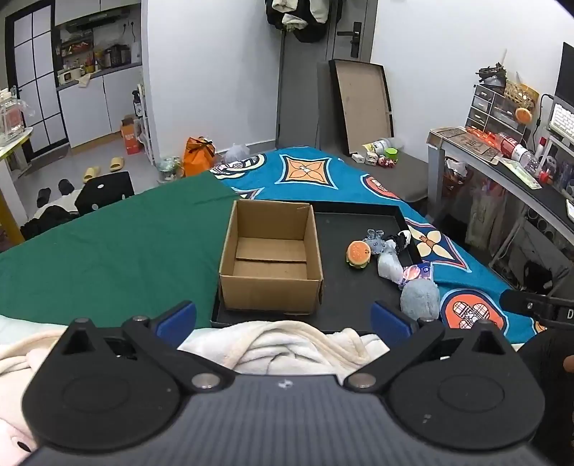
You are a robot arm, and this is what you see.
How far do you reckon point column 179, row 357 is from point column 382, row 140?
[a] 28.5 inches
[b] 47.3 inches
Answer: b
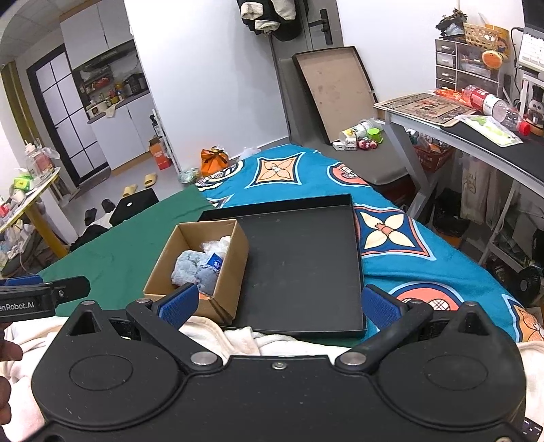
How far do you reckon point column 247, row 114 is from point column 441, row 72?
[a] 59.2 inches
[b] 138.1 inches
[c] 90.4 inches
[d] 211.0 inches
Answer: a
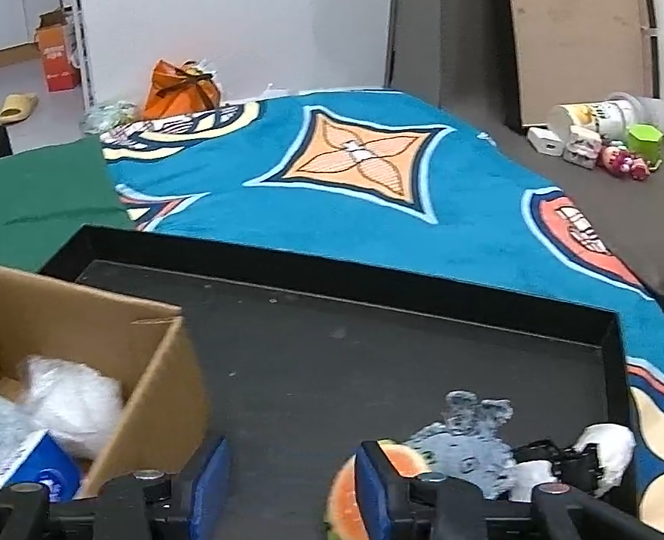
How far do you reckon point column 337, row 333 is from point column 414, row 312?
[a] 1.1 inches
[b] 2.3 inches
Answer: b
